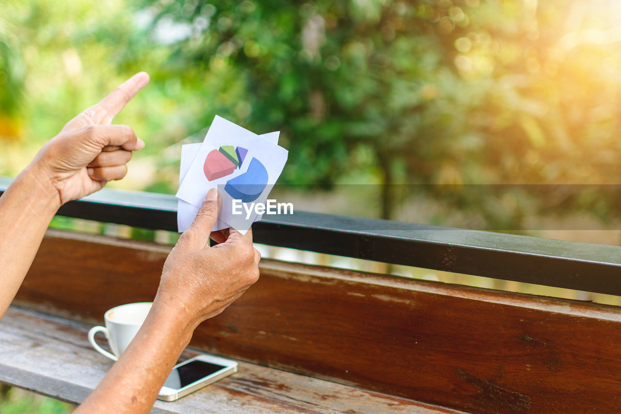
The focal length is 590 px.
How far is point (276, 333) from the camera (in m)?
0.79
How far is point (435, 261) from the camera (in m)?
0.68
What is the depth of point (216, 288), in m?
0.61
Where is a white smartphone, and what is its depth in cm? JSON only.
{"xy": [195, 375], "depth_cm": 74.1}
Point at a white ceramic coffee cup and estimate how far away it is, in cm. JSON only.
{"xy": [120, 327], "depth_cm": 72.8}
